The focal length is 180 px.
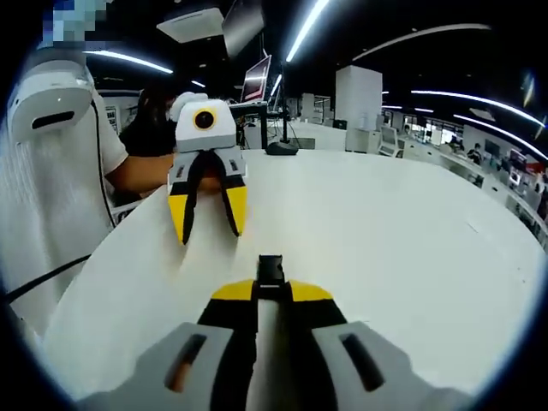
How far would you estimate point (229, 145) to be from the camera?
225mm

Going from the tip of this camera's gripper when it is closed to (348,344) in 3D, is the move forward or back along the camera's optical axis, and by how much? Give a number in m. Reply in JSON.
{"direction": "back", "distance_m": 0.079}

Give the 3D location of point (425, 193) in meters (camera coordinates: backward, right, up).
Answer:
(-0.297, 0.336, 0.029)

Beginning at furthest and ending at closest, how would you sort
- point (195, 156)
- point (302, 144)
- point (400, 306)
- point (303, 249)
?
point (302, 144) > point (195, 156) > point (303, 249) > point (400, 306)

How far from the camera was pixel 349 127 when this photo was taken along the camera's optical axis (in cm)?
400.0

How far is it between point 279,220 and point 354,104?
4780 millimetres

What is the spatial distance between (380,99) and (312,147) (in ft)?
11.258

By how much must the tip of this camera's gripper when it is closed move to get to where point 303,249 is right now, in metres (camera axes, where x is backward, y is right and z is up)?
(-0.041, 0.018, 0.014)

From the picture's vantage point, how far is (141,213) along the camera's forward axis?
8.98 inches

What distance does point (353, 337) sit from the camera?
0.049 meters

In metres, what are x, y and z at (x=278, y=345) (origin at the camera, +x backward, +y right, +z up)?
(-0.087, 0.003, -0.086)

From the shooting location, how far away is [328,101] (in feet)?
16.359

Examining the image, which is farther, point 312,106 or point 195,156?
point 312,106

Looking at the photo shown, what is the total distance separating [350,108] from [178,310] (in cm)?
488.0

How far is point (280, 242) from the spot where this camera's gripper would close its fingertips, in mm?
55

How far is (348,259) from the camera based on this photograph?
0.154m

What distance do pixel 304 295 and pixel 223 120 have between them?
206mm

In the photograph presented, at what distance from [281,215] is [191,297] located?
144 mm

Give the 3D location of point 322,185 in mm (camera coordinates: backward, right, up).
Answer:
(-317, 88, 37)

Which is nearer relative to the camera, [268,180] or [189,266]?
[189,266]

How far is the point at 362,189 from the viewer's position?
0.303m

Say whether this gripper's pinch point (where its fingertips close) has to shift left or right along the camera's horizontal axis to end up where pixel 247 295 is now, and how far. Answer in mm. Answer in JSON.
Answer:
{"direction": "left", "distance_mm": 26}

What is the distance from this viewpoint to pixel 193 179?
0.653 ft

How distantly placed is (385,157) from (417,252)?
1.904 feet

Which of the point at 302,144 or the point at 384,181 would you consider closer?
the point at 384,181

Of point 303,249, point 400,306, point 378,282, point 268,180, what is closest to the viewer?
point 400,306

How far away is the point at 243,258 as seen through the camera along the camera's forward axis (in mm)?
159
